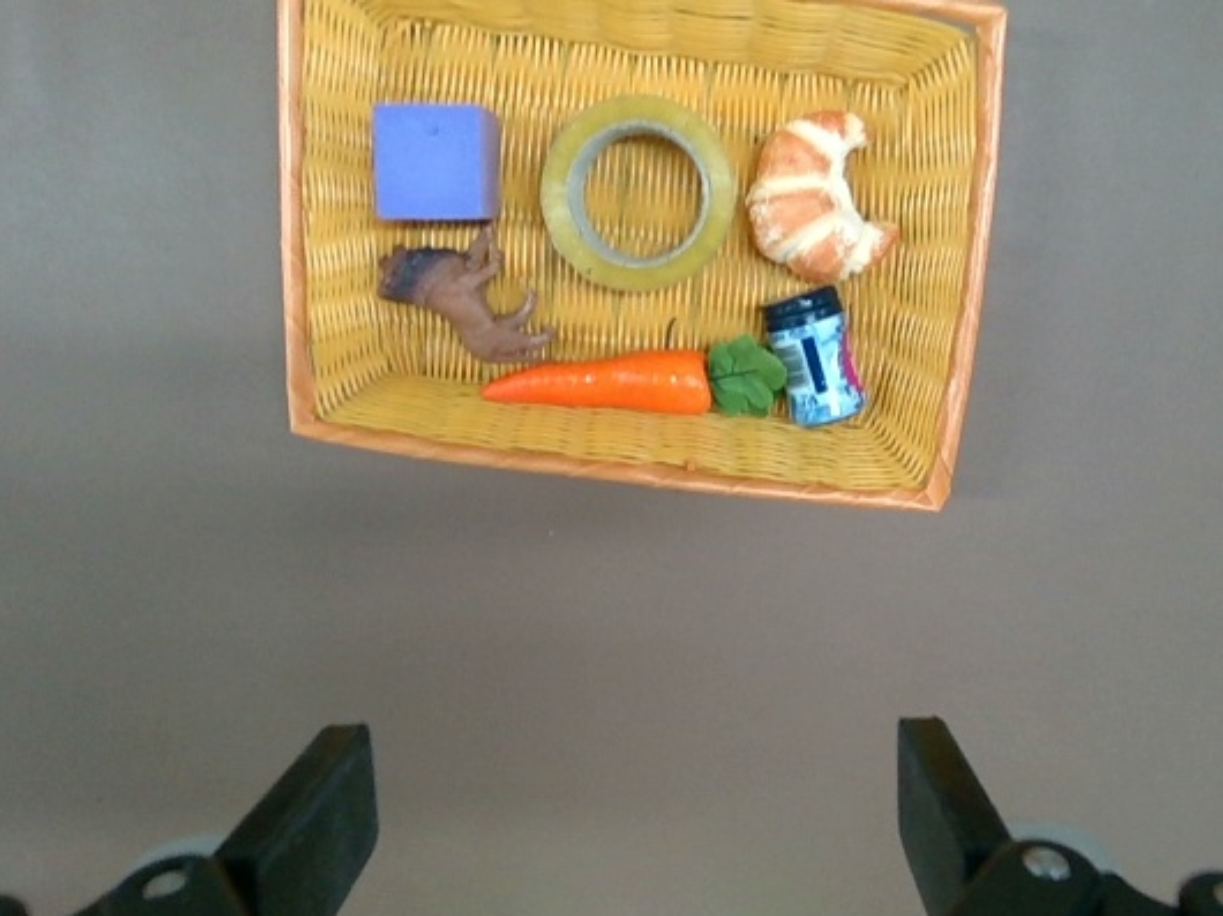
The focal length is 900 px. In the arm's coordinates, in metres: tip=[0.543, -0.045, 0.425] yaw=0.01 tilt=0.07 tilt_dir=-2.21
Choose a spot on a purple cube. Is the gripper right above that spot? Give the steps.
Purple cube: at (439, 153)
Spot straight below the gripper: (701, 398)
Gap right in the picture ≈ -0.142 m
Gap up in the picture ≈ 0.142 m
Picture right, in the arm's axes = (cos(yaw), sin(yaw)) = (cos(0.01), sin(0.01)) = (1.000, 0.010)
Picture up, in the arm's axes = (-sin(yaw), cos(yaw)) = (-0.010, 1.000)
Move = gap right × picture right + gap up × picture up = -0.142 × (1.000, 0.010) + 0.142 × (-0.010, 1.000) = (-0.143, 0.141) m
Target = tip + move = (0.543, -0.045) + (-0.143, 0.141) = (0.400, 0.096) m
Distance to move = √((-0.143)² + 0.141²) = 0.201 m
Lined up (within 0.02 m)? 0.201 ≥ 0.02, so no
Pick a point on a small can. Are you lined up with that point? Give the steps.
Small can: at (808, 324)
Spot straight below the gripper: (701, 398)
Gap right in the picture ≈ 0.063 m
Gap up in the picture ≈ 0.045 m
Picture right, in the arm's axes = (cos(yaw), sin(yaw)) = (cos(0.01), sin(0.01)) = (1.000, 0.010)
Picture up, in the arm's axes = (-sin(yaw), cos(yaw)) = (-0.010, 1.000)
Move = gap right × picture right + gap up × picture up = 0.063 × (1.000, 0.010) + 0.045 × (-0.010, 1.000) = (0.063, 0.046) m
Target = tip + move = (0.543, -0.045) + (0.063, 0.046) = (0.606, 0.001) m
Distance to move = √(0.063² + 0.046²) = 0.078 m
Lined up (within 0.02 m)? 0.078 ≥ 0.02, so no
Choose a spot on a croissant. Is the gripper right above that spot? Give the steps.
Croissant: at (813, 231)
Spot straight below the gripper: (701, 398)
Gap right in the picture ≈ 0.066 m
Gap up in the picture ≈ 0.098 m
Picture right, in the arm's axes = (cos(yaw), sin(yaw)) = (cos(0.01), sin(0.01)) = (1.000, 0.010)
Picture up, in the arm's axes = (-sin(yaw), cos(yaw)) = (-0.010, 1.000)
Move = gap right × picture right + gap up × picture up = 0.066 × (1.000, 0.010) + 0.098 × (-0.010, 1.000) = (0.065, 0.099) m
Target = tip + move = (0.543, -0.045) + (0.065, 0.099) = (0.608, 0.054) m
Distance to move = √(0.065² + 0.099²) = 0.118 m
Lined up (within 0.02 m)? 0.118 ≥ 0.02, so no
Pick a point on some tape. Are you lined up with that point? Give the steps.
Tape: at (638, 116)
Spot straight below the gripper: (701, 398)
Gap right in the picture ≈ -0.034 m
Gap up in the picture ≈ 0.164 m
Picture right, in the arm's axes = (cos(yaw), sin(yaw)) = (cos(0.01), sin(0.01)) = (1.000, 0.010)
Picture up, in the arm's axes = (-sin(yaw), cos(yaw)) = (-0.010, 1.000)
Move = gap right × picture right + gap up × picture up = -0.034 × (1.000, 0.010) + 0.164 × (-0.010, 1.000) = (-0.036, 0.164) m
Target = tip + move = (0.543, -0.045) + (-0.036, 0.164) = (0.507, 0.119) m
Distance to move = √((-0.036)² + 0.164²) = 0.168 m
Lined up (within 0.02 m)? 0.168 ≥ 0.02, so no
